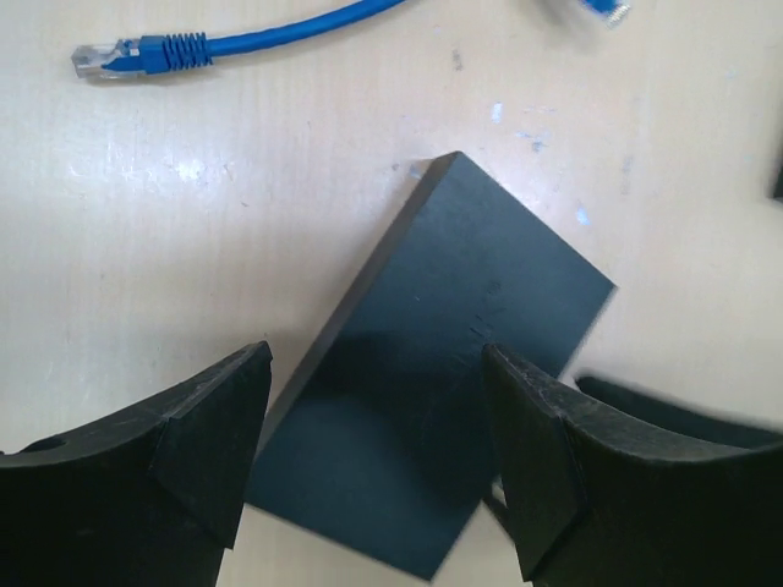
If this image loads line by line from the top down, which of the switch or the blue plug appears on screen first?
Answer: the blue plug
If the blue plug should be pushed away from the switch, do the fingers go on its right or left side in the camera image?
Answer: right
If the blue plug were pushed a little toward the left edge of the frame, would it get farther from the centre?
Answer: yes
